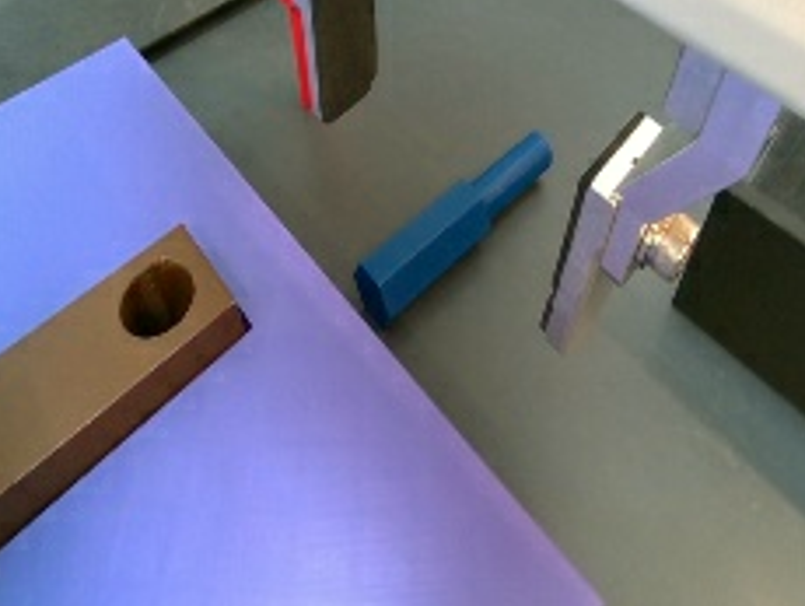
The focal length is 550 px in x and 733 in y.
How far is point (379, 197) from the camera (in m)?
0.253
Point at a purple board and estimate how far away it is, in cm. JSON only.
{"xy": [299, 544], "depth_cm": 12.1}
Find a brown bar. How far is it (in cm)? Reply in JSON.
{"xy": [43, 411], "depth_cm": 12.6}
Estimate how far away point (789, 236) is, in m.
0.173
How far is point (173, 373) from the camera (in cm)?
13.7
